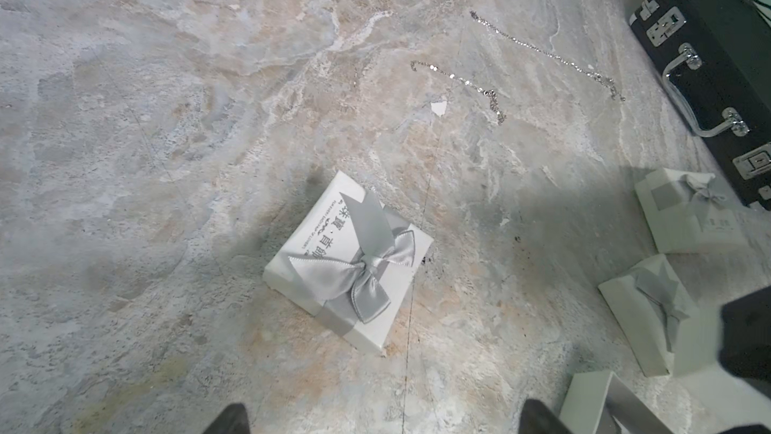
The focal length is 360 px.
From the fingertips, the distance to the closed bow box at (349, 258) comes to 4.5 inches.
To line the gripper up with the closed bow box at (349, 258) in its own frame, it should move 0.8 inches to the left and 1.1 inches down.
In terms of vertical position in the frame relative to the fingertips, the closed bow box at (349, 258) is further up.
